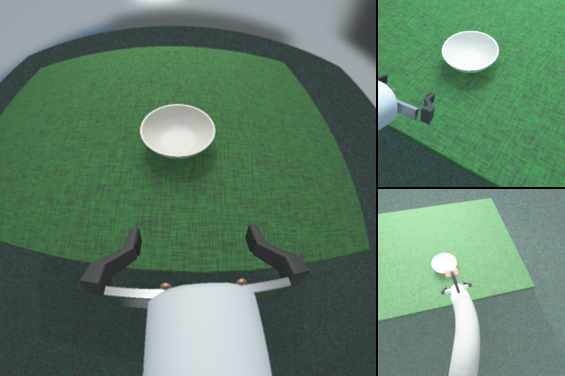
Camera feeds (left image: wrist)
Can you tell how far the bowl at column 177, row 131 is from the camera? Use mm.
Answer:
Looks like 370 millimetres.
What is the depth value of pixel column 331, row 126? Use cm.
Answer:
Around 174.6 centimetres.
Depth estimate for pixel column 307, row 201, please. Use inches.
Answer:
12.5 inches or so.
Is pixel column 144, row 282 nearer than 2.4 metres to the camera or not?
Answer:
yes
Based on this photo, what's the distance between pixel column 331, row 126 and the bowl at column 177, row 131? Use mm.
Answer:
Straight line: 2355 millimetres.
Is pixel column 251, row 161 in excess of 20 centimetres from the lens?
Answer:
yes
